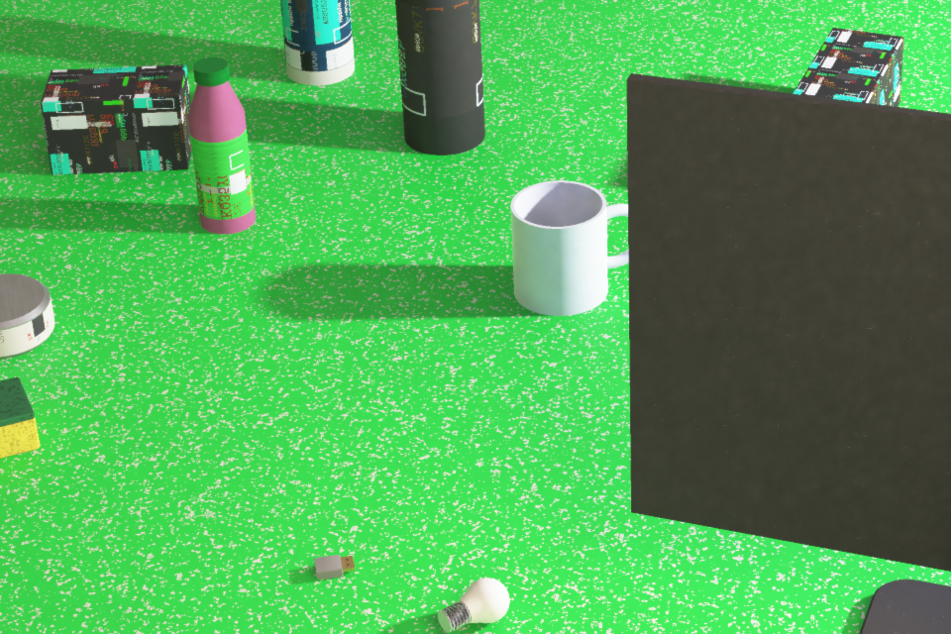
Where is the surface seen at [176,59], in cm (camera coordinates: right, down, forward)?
(-30.0, -25.8, 244.4)

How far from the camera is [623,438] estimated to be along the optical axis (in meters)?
1.866

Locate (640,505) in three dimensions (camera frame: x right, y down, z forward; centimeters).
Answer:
(11.0, 12.6, 163.0)

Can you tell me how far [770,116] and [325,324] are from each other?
66.5 cm

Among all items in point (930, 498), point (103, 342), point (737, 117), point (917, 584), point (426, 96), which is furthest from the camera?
point (426, 96)

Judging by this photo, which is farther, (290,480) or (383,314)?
(383,314)

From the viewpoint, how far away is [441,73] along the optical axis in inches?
86.95

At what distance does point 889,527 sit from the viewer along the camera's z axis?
1.568m

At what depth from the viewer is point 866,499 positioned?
5.126ft

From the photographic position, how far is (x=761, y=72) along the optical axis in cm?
236.6

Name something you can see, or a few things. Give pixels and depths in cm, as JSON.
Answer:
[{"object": "bulb", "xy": [476, 605], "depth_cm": 166.9}, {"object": "plug", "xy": [333, 566], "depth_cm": 173.7}]

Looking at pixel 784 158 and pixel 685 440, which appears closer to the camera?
pixel 784 158

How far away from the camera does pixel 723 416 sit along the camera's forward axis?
156.7 centimetres

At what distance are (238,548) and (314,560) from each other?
6.4 cm

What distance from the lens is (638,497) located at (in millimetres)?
1627

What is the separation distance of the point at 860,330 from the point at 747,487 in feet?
0.499

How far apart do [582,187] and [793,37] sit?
0.491 meters

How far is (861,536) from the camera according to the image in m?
1.579
